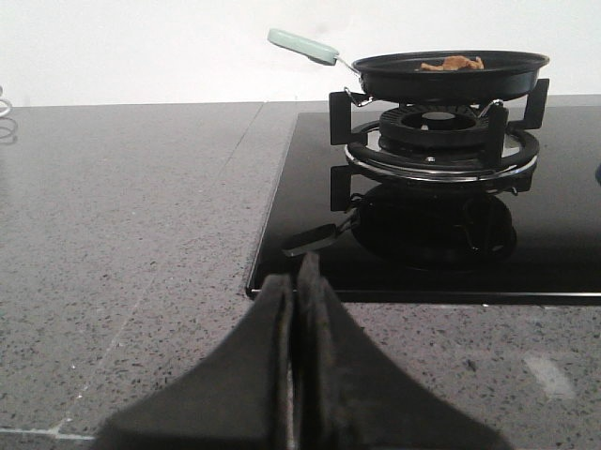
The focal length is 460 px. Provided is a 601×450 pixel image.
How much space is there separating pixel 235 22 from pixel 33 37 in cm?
30.5

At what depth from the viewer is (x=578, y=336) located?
0.714 feet

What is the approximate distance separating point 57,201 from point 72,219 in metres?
0.047

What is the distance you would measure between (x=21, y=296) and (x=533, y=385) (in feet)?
0.875

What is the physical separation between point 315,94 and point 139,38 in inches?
10.76

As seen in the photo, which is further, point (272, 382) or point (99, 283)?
point (99, 283)

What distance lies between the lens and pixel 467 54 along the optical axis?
0.474 m

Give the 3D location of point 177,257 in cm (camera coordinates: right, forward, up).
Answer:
(-8.0, 29.8, -3.4)

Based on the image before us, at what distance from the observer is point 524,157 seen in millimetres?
398

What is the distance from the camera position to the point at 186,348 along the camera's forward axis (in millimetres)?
220

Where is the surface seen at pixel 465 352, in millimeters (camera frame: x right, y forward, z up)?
(75, 211, -67)

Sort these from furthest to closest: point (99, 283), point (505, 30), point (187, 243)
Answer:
point (505, 30) > point (187, 243) > point (99, 283)

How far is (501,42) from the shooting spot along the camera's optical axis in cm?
66.3

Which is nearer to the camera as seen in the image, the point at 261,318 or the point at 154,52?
the point at 261,318

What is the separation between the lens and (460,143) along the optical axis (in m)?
0.393

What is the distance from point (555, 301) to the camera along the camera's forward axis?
240mm

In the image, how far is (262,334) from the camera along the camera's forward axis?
8.8cm

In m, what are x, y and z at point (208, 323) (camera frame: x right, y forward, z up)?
(-0.048, 0.236, -0.061)

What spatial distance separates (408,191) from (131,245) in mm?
210

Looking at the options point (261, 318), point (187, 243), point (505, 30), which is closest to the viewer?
point (261, 318)

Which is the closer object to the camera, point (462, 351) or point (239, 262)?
point (462, 351)

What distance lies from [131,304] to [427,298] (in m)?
0.161

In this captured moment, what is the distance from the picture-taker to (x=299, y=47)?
0.398 metres
